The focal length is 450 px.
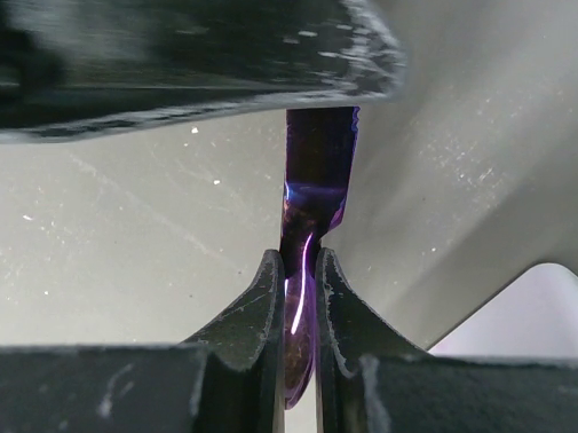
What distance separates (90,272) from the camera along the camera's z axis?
20.9cm

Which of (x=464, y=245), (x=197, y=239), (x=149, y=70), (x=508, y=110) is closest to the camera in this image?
(x=149, y=70)

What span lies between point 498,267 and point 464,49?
82 mm

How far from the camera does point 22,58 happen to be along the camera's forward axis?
0.073 metres

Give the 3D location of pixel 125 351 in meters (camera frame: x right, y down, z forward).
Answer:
(-0.012, 0.010, 0.035)

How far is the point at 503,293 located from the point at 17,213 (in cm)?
20.6

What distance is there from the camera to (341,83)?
0.286 feet

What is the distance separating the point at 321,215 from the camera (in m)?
0.134

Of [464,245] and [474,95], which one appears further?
[464,245]

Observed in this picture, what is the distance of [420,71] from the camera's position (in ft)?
0.463

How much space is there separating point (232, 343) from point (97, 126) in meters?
0.043

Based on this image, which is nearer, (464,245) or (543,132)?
(543,132)

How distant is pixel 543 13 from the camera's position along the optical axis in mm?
126

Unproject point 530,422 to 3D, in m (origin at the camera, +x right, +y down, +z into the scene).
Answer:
(0.017, 0.014, 0.030)

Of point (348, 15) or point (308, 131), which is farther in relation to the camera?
point (308, 131)

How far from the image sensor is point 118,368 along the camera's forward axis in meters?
0.034

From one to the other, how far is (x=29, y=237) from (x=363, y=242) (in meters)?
0.149

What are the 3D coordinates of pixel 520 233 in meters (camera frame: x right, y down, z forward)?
(0.084, 0.006, 0.158)

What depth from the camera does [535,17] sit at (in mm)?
127

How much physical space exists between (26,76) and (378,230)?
126 mm

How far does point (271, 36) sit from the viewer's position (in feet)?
0.263

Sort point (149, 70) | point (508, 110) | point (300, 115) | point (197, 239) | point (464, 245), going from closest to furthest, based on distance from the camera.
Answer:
point (149, 70)
point (300, 115)
point (508, 110)
point (464, 245)
point (197, 239)
